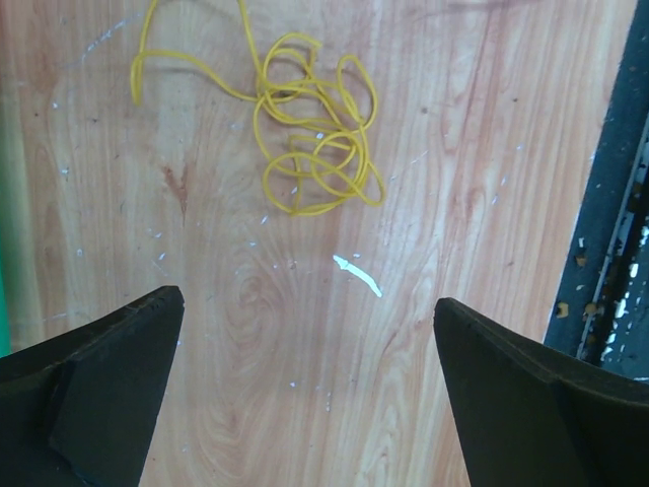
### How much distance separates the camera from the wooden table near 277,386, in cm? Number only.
24.3

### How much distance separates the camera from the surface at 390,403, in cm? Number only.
25.2

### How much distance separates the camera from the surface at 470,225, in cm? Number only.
22.5

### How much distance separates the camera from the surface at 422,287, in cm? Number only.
23.3

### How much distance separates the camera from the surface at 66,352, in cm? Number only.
8.7

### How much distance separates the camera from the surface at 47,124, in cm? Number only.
19.3

